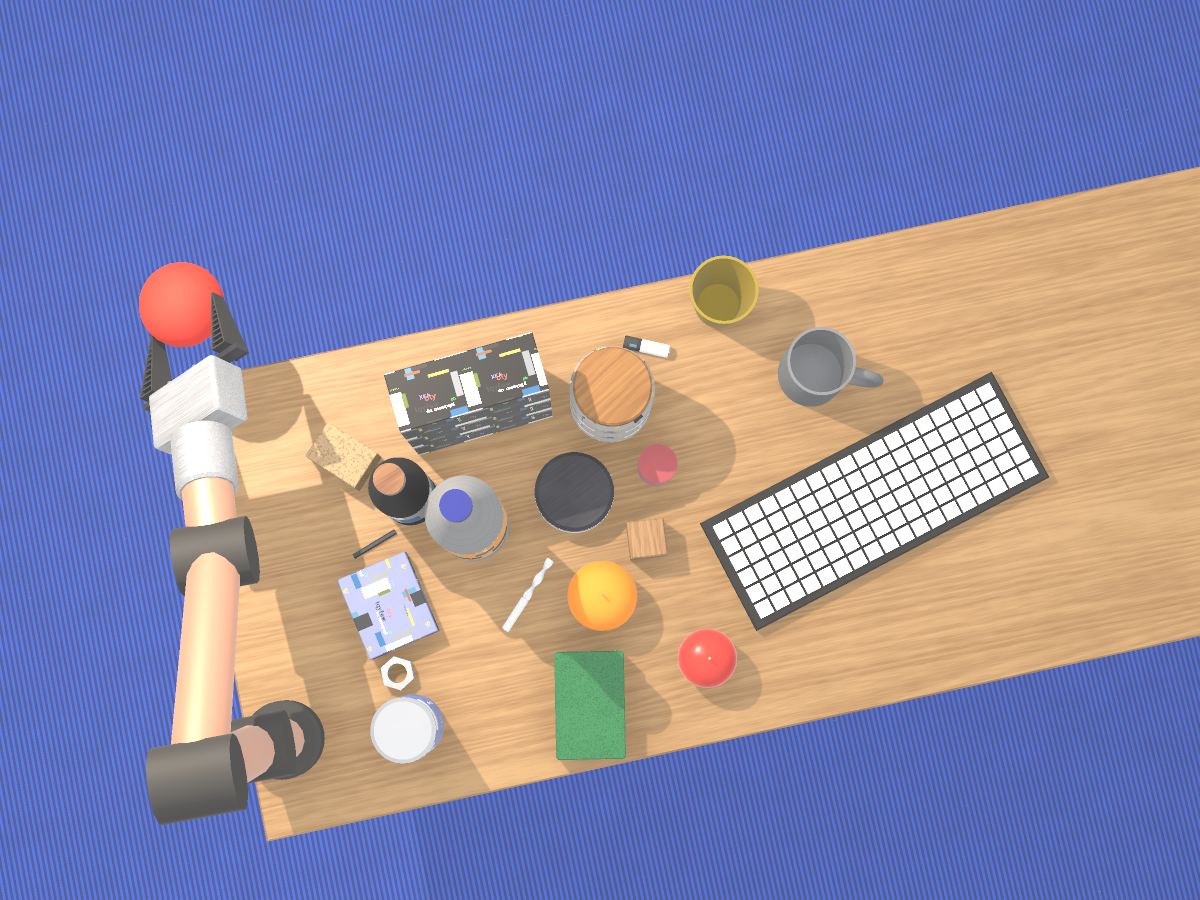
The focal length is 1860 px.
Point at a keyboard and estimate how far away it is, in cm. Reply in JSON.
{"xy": [874, 501], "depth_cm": 200.1}
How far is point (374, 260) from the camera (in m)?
2.972
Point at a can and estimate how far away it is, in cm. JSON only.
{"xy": [407, 728], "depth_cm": 186.3}
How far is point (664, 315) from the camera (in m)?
2.034
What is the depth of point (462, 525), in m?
1.760
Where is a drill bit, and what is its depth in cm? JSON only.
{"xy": [526, 597], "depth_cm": 199.4}
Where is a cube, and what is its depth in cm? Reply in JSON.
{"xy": [646, 539], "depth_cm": 196.9}
